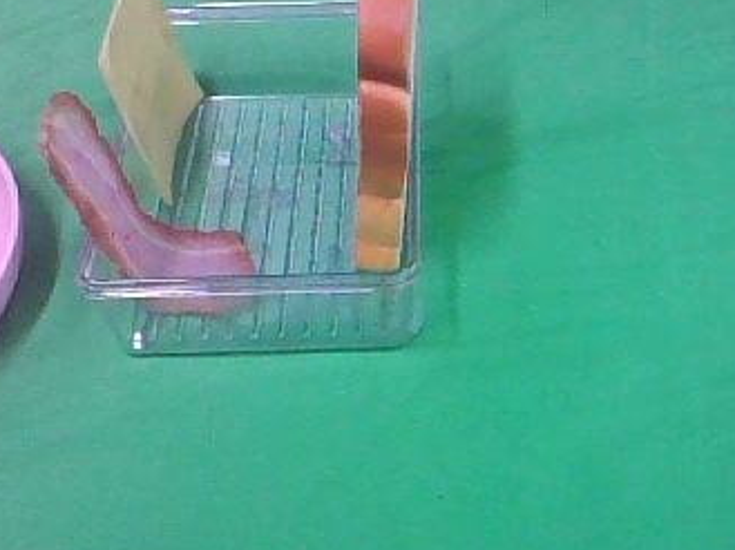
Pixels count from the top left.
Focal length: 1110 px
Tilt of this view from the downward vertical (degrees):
45
